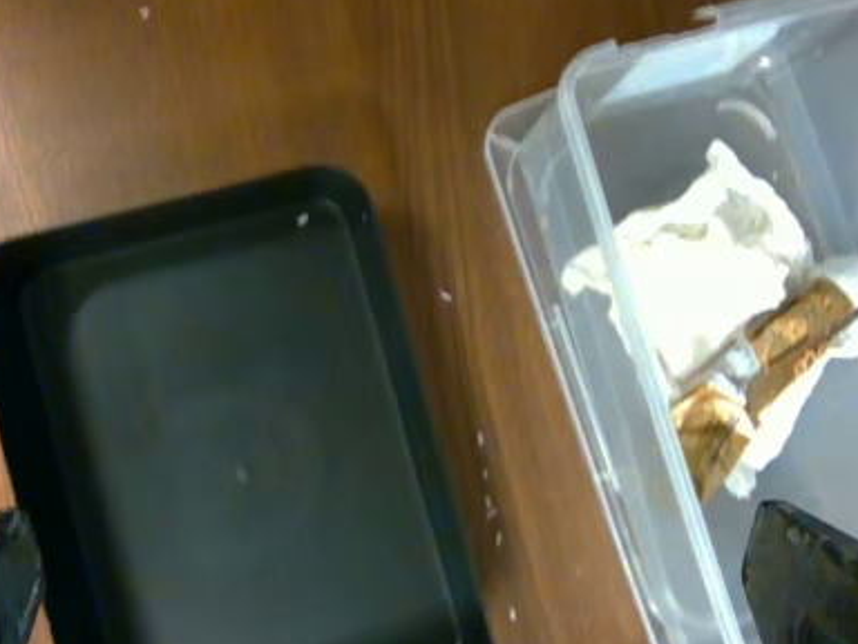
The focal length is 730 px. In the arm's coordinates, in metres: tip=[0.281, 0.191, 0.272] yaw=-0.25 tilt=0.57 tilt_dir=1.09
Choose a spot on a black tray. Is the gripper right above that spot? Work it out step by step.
Black tray: pixel (226, 466)
Going straight down, the gripper lands at: (316, 404)
Error right in the picture ≈ -0.044 m
Error up in the picture ≈ -0.031 m
Picture right, in the arm's axes = (cos(yaw), sin(yaw)) = (cos(-0.25), sin(-0.25)) = (0.969, -0.247)
Picture up, in the arm's axes = (-sin(yaw), cos(yaw)) = (0.247, 0.969)
Move = error right × picture right + error up × picture up = -0.044 × (0.969, -0.247) + (-0.031) × (0.247, 0.969) = (-0.050, -0.019) m
New position = tip + move = (0.281, 0.191) + (-0.050, -0.019) = (0.231, 0.172) m
Length of the move = √((-0.050)² + (-0.019)²) = 0.053 m
Lined up (within 0.02 m)? 0.053 ≥ 0.02, so no
